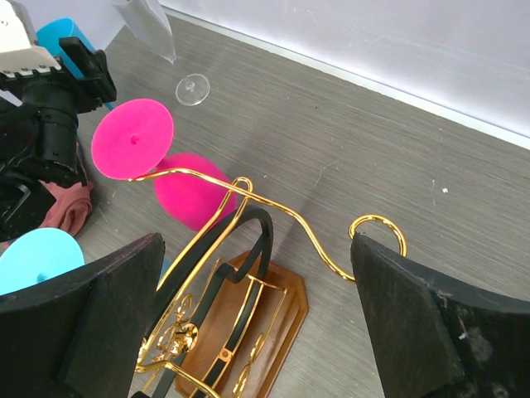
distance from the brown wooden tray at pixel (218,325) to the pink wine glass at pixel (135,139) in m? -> 0.290 m
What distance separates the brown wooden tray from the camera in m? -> 0.451 m
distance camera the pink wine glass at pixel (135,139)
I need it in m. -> 0.269 m
